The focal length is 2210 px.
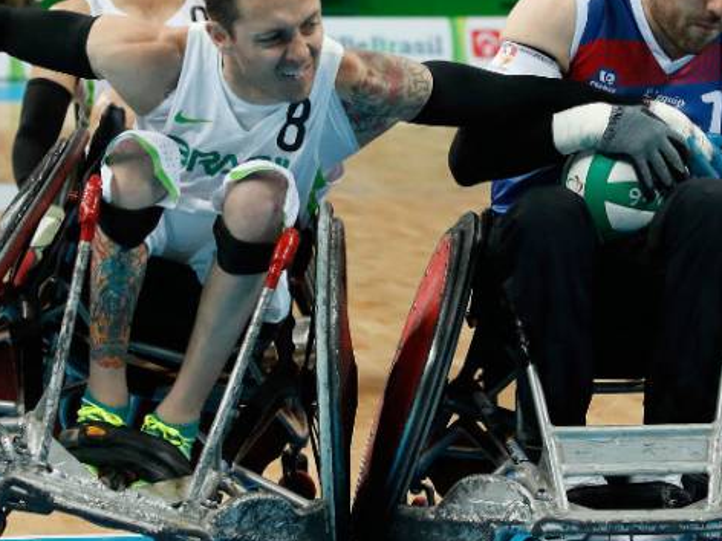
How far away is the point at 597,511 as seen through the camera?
4.23m

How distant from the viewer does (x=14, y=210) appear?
4632 mm

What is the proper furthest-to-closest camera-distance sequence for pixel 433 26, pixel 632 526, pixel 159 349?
pixel 433 26 > pixel 159 349 > pixel 632 526

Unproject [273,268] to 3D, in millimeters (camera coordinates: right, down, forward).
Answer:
(-177, -5, 4439)

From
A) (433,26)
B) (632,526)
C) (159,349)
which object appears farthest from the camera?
(433,26)

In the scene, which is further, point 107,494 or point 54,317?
point 54,317

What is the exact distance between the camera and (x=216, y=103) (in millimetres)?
4571

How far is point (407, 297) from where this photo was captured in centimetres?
871

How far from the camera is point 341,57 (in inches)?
181

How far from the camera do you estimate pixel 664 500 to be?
4412 millimetres

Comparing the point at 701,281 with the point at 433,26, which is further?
the point at 433,26

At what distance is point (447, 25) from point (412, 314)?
16420mm

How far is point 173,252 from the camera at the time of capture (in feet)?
16.0

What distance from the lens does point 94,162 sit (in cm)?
507

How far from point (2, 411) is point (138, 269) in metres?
0.42

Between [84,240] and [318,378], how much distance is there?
58 centimetres

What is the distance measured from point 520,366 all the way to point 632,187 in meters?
0.43

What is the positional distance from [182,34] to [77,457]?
3.00 ft

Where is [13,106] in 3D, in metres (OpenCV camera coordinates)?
(-2.91, -1.37, 18.35)

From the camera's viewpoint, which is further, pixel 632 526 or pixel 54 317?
pixel 54 317

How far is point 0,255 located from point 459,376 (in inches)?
39.3

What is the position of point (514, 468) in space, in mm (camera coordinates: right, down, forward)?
(302, 390, 4372)

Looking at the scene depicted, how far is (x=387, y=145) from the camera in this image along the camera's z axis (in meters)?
15.8
